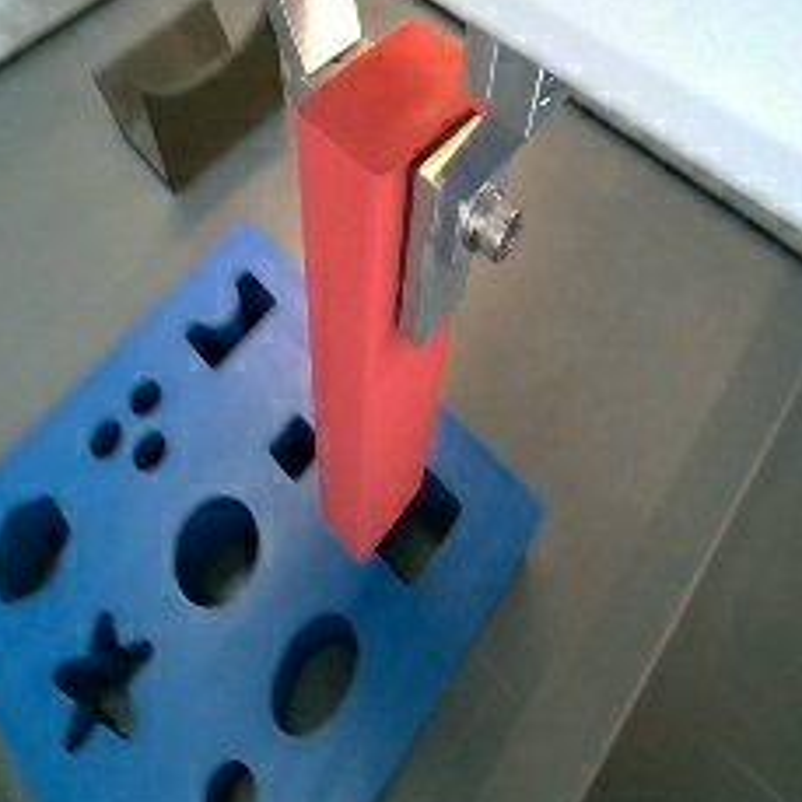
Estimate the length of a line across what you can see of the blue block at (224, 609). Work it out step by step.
Physical size ≈ 22.8 cm
Endpoints: (38, 423), (390, 775)
Size in pixels = sqrt((390 - 38)^2 + (775 - 423)^2) = 498 px
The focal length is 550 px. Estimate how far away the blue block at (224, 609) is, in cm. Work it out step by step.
Distance = focal length * physical size / size in pixels = 550 * 22.8 / 498 = 25.2 cm
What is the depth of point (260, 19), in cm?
42.8
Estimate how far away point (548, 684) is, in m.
0.283
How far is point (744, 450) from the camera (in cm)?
33.1
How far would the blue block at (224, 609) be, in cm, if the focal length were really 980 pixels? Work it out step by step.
Distance = focal length * physical size / size in pixels = 980 * 22.8 / 498 = 44.9 cm
